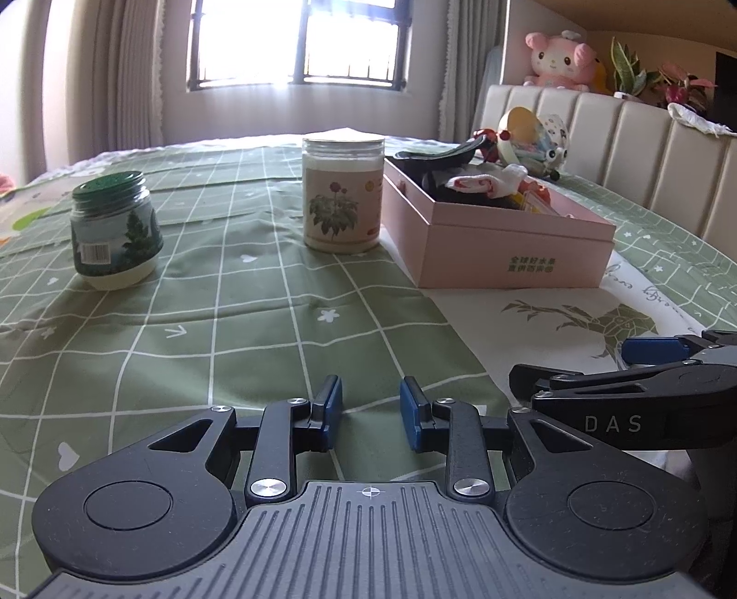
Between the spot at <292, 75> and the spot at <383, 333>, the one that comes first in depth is the spot at <383, 333>.
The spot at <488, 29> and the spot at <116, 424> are 2.65 m apart.
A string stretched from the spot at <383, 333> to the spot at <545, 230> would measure 0.16 m.
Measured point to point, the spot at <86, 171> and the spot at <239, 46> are 1.54 m apart.
